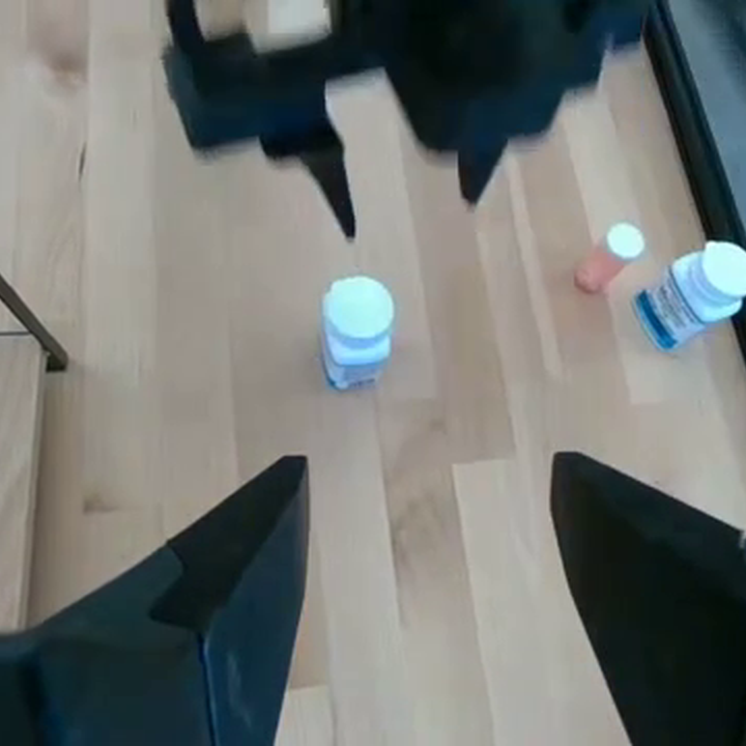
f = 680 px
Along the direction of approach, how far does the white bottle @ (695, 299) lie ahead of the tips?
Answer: around 0.341m
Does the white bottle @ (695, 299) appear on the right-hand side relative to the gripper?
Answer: yes
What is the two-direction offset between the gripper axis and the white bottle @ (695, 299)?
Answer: right 0.201m; down 0.057m
